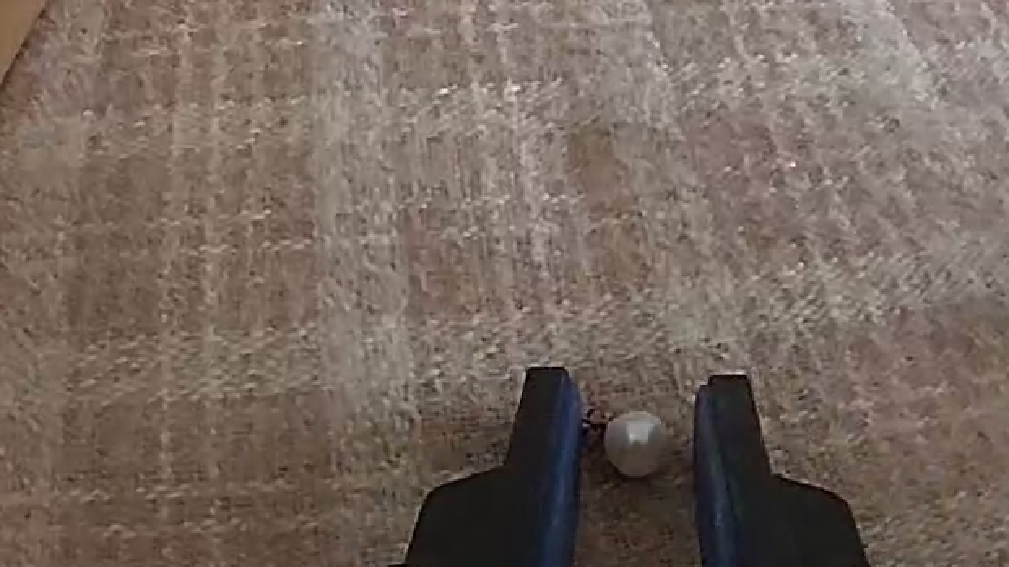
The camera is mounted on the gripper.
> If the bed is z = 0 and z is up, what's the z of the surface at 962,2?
Approximately 0.0 cm.
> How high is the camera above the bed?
Approximately 12.0 cm.
